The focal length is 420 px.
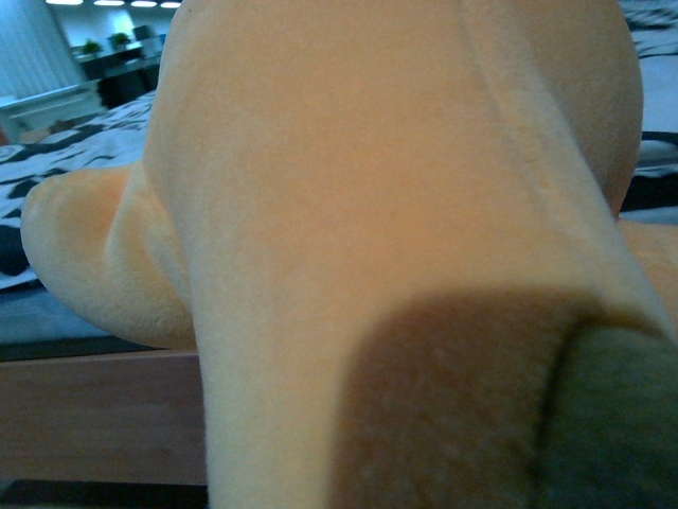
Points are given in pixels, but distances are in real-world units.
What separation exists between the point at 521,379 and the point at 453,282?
0.060ft

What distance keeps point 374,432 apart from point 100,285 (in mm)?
78

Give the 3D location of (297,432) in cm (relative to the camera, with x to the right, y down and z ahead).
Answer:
(-0.7, 2.8, 6.8)

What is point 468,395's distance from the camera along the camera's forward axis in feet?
0.216

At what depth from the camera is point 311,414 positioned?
0.067 meters

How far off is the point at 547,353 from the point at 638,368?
0.013m

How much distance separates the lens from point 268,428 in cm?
7.0

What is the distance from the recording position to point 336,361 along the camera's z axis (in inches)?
2.66

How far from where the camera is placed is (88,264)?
4.18 inches

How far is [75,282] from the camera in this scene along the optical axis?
0.350ft

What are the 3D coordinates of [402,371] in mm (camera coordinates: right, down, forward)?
(10, 18, 67)

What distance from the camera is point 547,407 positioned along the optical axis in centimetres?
6.6

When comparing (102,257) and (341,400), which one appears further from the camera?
(102,257)

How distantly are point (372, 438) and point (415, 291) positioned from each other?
24 millimetres

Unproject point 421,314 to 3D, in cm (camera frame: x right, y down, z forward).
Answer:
(1.3, 0.9, 6.7)

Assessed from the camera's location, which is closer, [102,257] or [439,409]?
[439,409]

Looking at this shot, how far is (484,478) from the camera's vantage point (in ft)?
0.215

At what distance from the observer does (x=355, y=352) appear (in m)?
0.067

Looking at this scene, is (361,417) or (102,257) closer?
(361,417)
